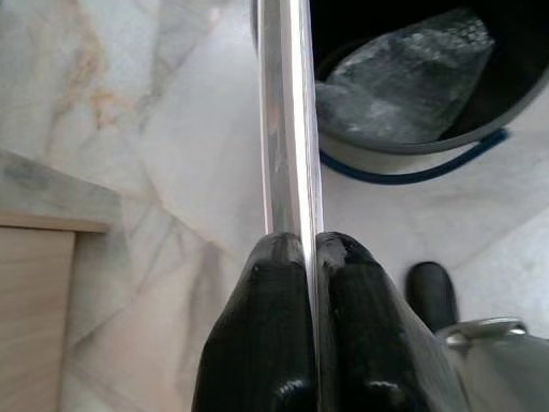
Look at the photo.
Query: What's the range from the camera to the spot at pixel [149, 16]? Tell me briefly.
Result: The depth is 775 millimetres.
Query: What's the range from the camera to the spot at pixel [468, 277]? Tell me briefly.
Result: The depth is 645 millimetres.
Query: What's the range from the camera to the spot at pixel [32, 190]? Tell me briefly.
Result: The depth is 784 millimetres.
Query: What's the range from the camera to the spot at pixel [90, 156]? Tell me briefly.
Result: The depth is 768 millimetres.
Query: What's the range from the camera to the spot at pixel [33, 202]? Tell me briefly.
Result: The depth is 780 millimetres.
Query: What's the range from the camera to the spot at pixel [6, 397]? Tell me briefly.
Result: The depth is 541 millimetres.
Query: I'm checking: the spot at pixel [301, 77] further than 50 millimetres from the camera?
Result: yes
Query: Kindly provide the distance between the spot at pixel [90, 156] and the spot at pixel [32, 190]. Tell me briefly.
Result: My estimate is 130 millimetres.
